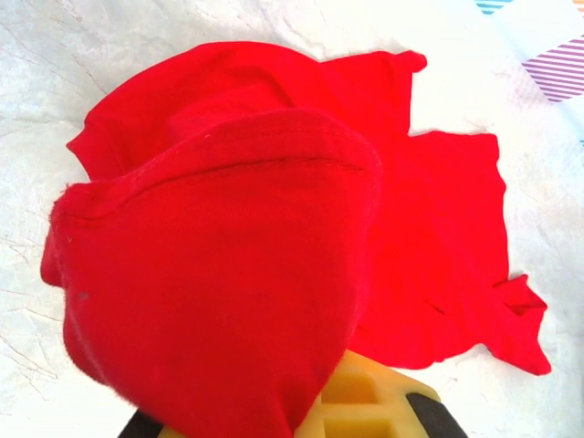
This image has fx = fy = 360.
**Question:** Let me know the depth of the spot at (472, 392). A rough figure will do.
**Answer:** The distance from the camera to the spot at (472, 392) is 16 inches.

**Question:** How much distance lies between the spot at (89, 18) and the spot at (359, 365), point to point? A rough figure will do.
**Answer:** The direct distance between the spot at (89, 18) and the spot at (359, 365) works out to 12 inches.

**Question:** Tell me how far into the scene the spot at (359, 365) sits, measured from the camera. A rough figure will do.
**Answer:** Seen from the camera, the spot at (359, 365) lies at a depth of 3 inches.

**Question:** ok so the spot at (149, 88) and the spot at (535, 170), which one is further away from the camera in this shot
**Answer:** When the spot at (149, 88) and the spot at (535, 170) are compared by camera distance, the farther is the spot at (535, 170).

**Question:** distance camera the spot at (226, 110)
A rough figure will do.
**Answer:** In this image, the depth of the spot at (226, 110) is roughly 11 inches.

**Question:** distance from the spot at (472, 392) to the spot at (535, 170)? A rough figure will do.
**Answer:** The estimated distance from the spot at (535, 170) to the spot at (472, 392) is 12 inches.

